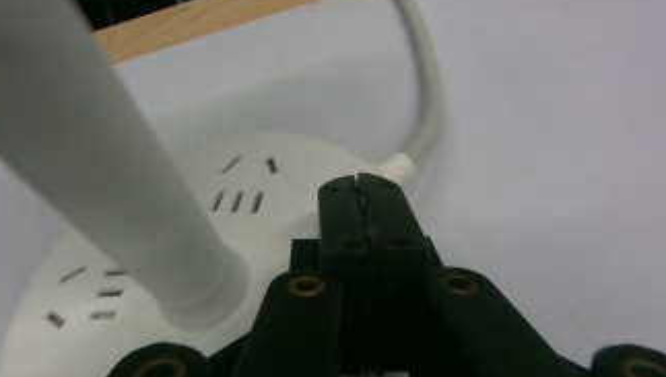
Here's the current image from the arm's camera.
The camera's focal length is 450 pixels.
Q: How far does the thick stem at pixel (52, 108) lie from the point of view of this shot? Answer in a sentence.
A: I'd estimate 62 millimeters.
